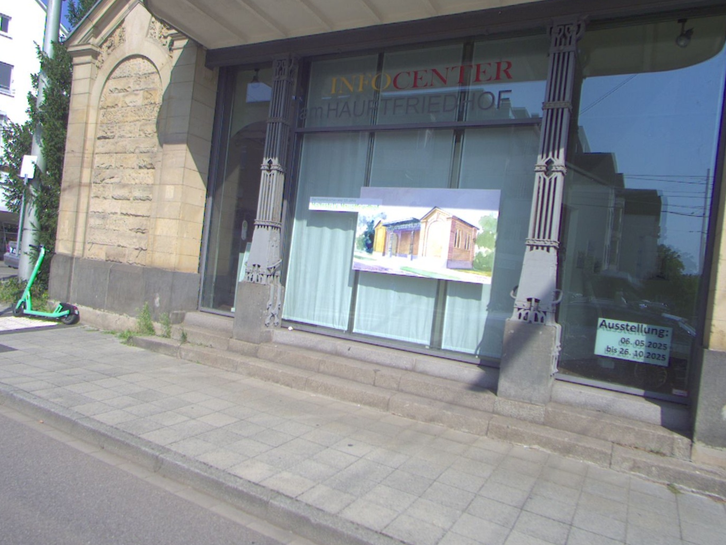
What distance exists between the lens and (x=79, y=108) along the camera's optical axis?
8430mm

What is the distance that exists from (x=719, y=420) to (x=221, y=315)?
5848mm

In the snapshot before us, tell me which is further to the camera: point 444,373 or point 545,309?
point 444,373

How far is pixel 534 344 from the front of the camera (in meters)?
5.06

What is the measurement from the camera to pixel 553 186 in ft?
17.2

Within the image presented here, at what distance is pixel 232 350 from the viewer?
6683 millimetres

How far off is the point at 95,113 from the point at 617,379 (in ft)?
27.1

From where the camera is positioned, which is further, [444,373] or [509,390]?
[444,373]

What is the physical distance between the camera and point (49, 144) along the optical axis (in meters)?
9.82

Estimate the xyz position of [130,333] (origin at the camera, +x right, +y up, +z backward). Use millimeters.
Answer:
(-3439, -871, -7539)

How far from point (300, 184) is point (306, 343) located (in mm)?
2174

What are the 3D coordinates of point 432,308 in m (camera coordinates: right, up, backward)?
(0.82, -0.42, -6.35)

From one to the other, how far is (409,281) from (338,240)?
3.70 ft

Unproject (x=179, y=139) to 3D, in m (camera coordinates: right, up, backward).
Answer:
(-2.62, 1.81, -7.33)

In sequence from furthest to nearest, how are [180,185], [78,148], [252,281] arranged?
[78,148]
[180,185]
[252,281]

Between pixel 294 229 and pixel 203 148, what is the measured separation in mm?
1797

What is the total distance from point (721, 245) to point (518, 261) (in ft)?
5.92

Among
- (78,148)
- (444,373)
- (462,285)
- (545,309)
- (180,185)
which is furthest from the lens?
(78,148)

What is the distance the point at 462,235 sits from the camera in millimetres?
5993

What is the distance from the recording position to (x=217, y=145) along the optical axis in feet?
25.2

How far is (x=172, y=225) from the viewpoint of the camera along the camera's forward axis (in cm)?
732

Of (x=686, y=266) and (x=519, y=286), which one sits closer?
(x=519, y=286)

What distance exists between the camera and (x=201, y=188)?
754 cm
